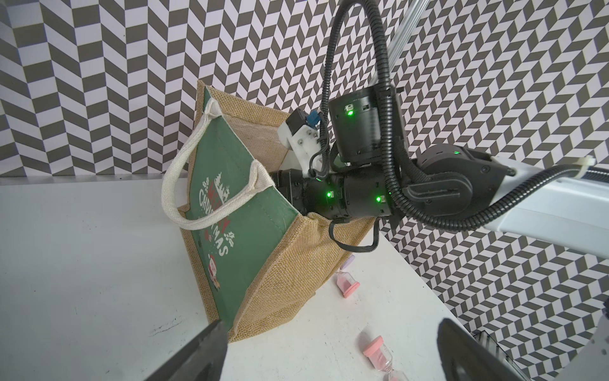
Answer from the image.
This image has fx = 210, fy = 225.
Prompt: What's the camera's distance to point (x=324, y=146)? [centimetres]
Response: 23.3 cm.

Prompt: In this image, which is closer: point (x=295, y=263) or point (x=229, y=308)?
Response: Point (x=295, y=263).

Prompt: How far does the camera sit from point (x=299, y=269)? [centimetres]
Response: 23.7 cm.

